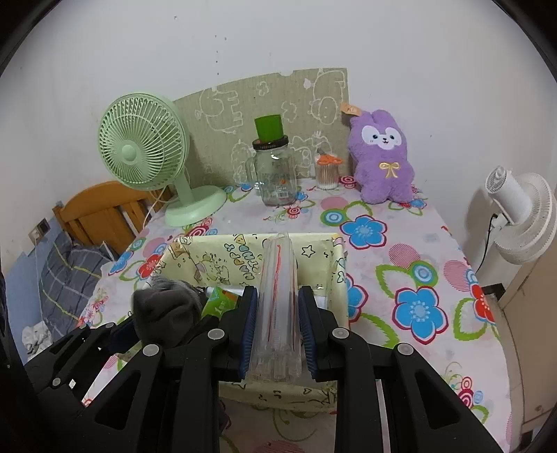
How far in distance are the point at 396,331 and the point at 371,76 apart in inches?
20.17

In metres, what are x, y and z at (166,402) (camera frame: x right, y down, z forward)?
(-0.040, 0.060, 0.053)

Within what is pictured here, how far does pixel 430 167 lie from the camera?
0.462m

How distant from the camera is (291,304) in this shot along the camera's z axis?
4.35 inches

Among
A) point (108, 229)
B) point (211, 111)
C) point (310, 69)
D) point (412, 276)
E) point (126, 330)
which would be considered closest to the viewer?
point (126, 330)

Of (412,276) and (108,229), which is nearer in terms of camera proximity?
(412,276)

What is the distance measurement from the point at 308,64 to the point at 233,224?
40.6cm

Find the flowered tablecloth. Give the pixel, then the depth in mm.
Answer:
(400, 251), 295 mm

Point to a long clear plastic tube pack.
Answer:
[279, 279]

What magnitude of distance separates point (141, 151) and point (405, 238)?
48.9 centimetres

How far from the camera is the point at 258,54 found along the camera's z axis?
1.176 ft

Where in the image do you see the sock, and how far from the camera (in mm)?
(164,307), 108 mm

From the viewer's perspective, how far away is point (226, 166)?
1.842ft

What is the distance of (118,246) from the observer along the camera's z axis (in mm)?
813

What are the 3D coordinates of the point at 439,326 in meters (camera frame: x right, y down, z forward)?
(0.197, 0.106, 0.189)

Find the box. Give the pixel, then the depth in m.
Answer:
(244,239), 0.226 m

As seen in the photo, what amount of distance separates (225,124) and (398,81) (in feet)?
1.482

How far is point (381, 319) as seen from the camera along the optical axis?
8.69 inches

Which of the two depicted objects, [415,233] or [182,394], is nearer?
[182,394]

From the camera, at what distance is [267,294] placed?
114mm

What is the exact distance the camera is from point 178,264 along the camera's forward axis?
240 millimetres
